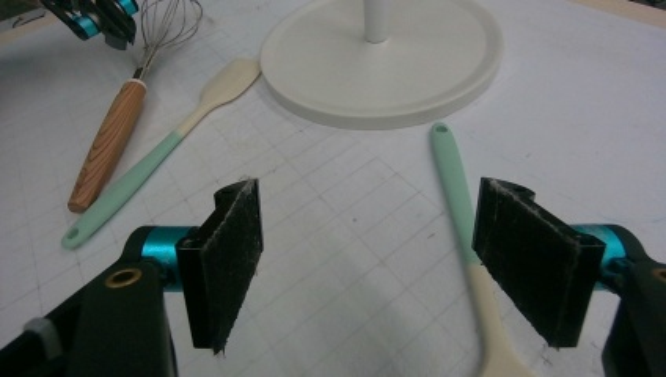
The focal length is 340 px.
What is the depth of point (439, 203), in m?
0.199
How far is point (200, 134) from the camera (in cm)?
26.6
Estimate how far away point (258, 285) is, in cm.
18.3
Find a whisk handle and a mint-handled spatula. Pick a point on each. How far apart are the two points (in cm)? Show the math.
Whisk handle: at (117, 128), depth ≈ 25.6 cm
Mint-handled spatula: at (236, 76), depth ≈ 30.5 cm
Offset across the image ≈ 9.4 cm
Depth offset = 30.5 - 25.6 = 4.9 cm
Total distance = sqrt(offset across the image^2 + depth offset^2) = sqrt(9.4^2 + 4.9^2) = 10.6 cm
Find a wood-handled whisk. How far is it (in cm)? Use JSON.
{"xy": [171, 18], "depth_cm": 39.8}
